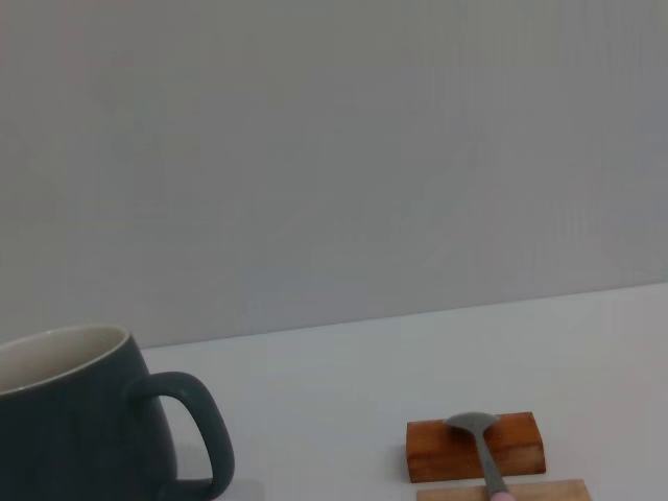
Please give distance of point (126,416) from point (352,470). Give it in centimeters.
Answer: around 11.4 cm
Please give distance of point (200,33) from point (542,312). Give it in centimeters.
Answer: around 32.5 cm
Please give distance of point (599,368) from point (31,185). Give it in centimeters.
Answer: around 43.6 cm
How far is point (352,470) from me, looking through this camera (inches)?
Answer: around 12.2 in
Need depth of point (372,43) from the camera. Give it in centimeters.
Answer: around 45.5 cm
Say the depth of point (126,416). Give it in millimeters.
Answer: around 257 mm
